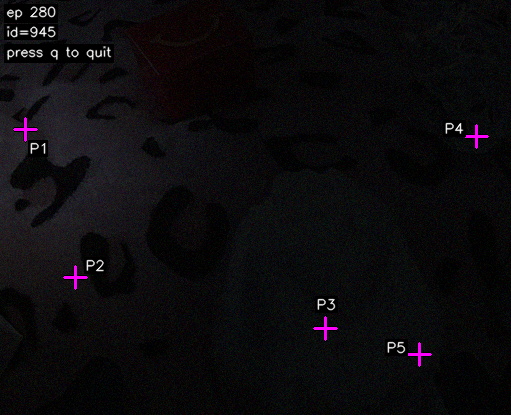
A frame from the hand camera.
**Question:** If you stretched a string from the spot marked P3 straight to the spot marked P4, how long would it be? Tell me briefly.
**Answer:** Somewhere around 12.7cm.

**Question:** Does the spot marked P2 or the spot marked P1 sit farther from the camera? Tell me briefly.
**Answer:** The farther one is the spot marked P1.

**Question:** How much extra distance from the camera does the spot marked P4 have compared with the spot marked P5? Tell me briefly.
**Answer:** Looks like 6.9cm.

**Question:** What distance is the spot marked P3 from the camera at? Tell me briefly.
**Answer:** It's about 8.7cm away.

